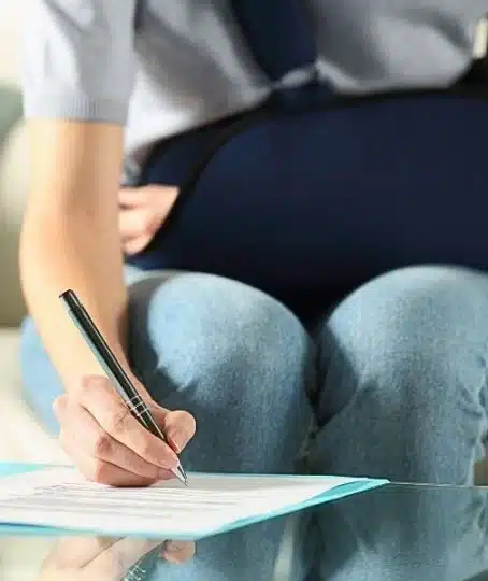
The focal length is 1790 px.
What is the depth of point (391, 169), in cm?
127.2
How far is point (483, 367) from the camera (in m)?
1.130
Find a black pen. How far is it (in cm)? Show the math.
Position in the image: (115, 370)
Edges: (63, 293), (186, 484)
Size in pixels = √((186 - 63)² + (484 - 293)²) = 227 px
Physical size ≈ 13.0 cm
Distance from the camera = focal length · physical size / size in pixels = 1790 · 13.0 / 227 = 102.5 cm
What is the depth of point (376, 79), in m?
1.336
